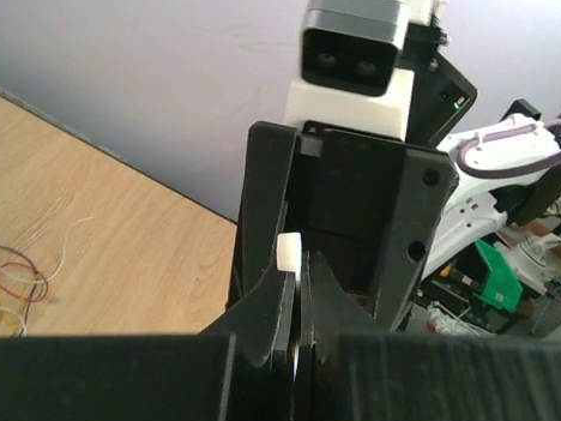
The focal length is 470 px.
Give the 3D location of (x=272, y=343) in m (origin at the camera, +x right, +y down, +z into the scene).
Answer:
(-0.001, 0.021, 0.075)

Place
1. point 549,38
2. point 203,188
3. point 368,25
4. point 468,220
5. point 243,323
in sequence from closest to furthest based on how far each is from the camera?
point 243,323 < point 368,25 < point 468,220 < point 549,38 < point 203,188

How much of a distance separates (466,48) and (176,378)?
0.78 meters

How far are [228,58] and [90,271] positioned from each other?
1.277 feet

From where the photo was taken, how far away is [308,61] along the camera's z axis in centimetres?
20.7

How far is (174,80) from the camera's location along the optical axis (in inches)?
30.14

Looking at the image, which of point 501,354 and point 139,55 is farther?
point 139,55

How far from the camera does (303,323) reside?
88mm

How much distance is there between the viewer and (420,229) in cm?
20.1

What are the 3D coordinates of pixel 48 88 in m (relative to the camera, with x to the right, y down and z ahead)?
(-0.378, -0.200, 0.774)

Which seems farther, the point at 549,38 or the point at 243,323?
the point at 549,38

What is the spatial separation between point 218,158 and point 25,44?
348 mm

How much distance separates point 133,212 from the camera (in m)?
0.69

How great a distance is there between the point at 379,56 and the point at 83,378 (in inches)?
7.36

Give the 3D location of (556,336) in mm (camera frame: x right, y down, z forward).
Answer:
(1786, 814, 2947)

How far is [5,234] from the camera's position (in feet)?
1.77

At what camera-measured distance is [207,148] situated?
823 millimetres

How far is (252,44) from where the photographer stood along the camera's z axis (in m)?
0.73

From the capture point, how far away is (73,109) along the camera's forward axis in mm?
791

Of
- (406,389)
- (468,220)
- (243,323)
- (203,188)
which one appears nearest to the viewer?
(406,389)

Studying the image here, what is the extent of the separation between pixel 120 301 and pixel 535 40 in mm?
698

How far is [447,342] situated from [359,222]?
0.630 ft

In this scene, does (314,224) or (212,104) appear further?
(212,104)
